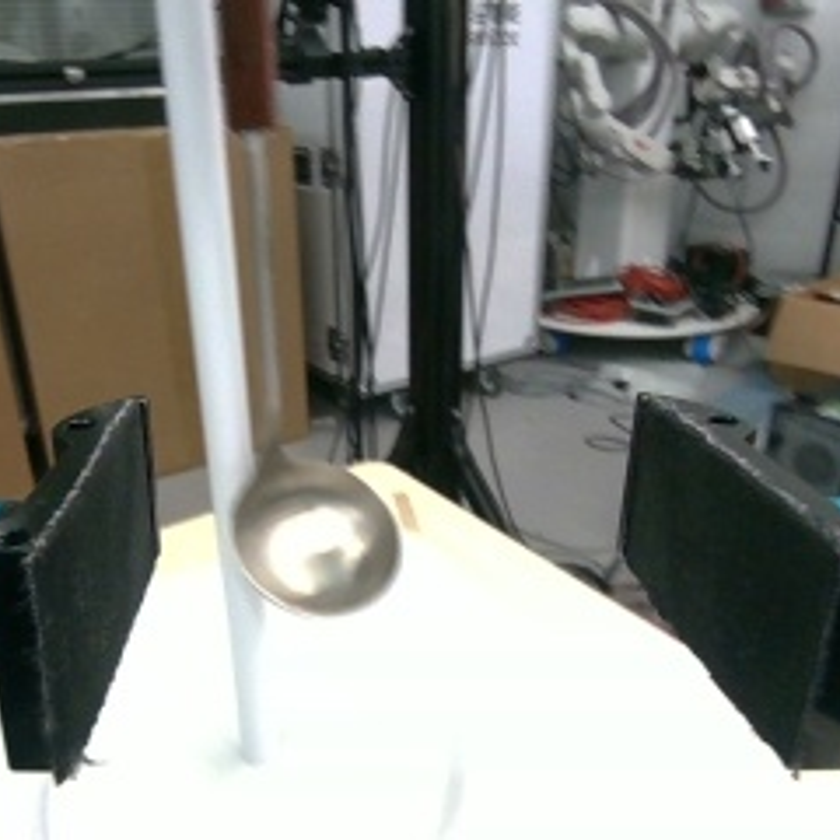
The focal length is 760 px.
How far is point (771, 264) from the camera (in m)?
3.13
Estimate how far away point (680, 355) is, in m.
2.79
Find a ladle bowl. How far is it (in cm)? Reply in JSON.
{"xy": [316, 537], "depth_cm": 29.7}
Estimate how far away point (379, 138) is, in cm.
174.1
